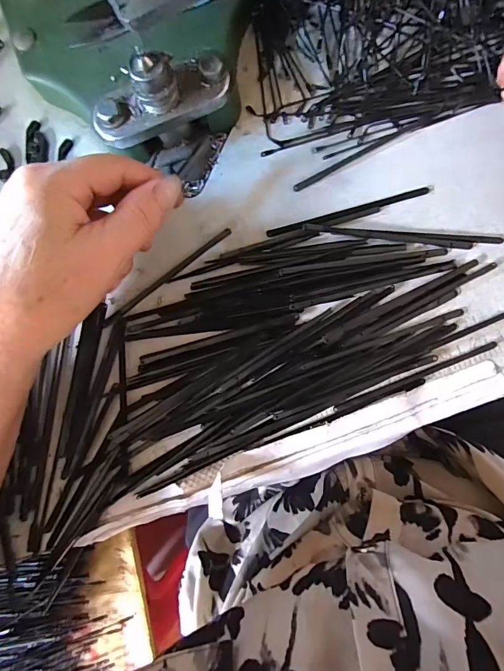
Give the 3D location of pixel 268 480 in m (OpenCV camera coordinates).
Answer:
(0.010, 0.085, 0.234)

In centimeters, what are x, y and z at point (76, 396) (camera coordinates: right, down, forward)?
(-10.8, 3.8, 24.6)

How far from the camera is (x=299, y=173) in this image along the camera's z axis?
24.8 cm

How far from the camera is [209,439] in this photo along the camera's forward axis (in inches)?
9.27

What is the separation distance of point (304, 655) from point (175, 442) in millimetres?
122

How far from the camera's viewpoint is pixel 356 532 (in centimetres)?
26.2

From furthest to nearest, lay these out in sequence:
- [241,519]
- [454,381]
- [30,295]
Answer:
[241,519] > [454,381] > [30,295]

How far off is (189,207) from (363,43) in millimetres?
144

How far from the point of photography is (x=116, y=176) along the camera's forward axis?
200mm

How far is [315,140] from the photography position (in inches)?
9.78

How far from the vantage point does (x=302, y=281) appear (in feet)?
0.783

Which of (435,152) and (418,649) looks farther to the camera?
(435,152)

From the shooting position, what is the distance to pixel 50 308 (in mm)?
173

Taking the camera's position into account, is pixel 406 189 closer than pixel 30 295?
No

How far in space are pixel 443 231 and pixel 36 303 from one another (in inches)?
8.80

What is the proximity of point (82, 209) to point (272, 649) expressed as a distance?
22.3cm

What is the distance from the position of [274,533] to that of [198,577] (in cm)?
7.9

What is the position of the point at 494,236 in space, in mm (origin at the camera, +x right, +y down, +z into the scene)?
(144, -59, 236)

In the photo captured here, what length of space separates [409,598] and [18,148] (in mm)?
349

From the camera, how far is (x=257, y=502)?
365mm

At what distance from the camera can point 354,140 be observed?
24.6 centimetres

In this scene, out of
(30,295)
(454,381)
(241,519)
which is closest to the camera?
(30,295)
